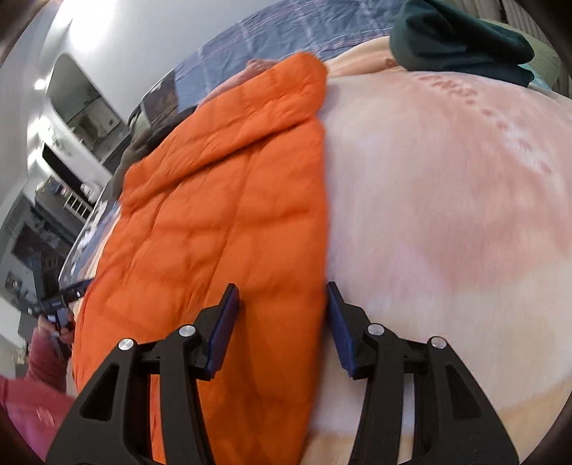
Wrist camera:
Kindly provide the distance between the surface at (390,99) and the surface at (449,297).
=> ~20.2 centimeters
Distance of the surface at (196,158) from the lens?
=> ~24.7 centimeters
Compared to the surface at (333,256), how much farther from the lens is the surface at (347,133)?
=> ~5.5 centimeters
Checking: how far is the surface at (373,304) from my camera right now?
=> ~9.9 centimeters
